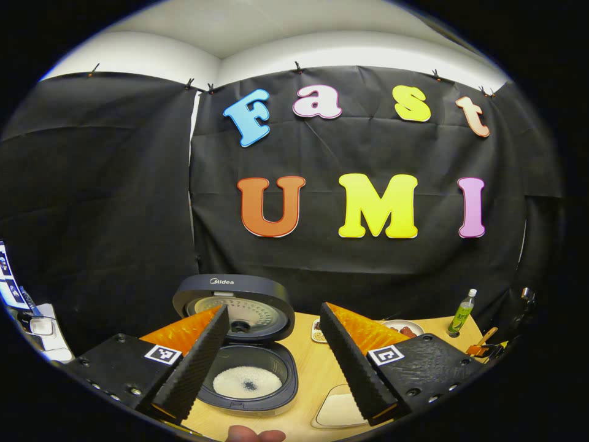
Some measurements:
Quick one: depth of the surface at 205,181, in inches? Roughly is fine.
Estimated at 35 inches.
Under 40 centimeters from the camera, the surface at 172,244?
No
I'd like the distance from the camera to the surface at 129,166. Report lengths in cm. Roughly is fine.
Approximately 59 centimeters.
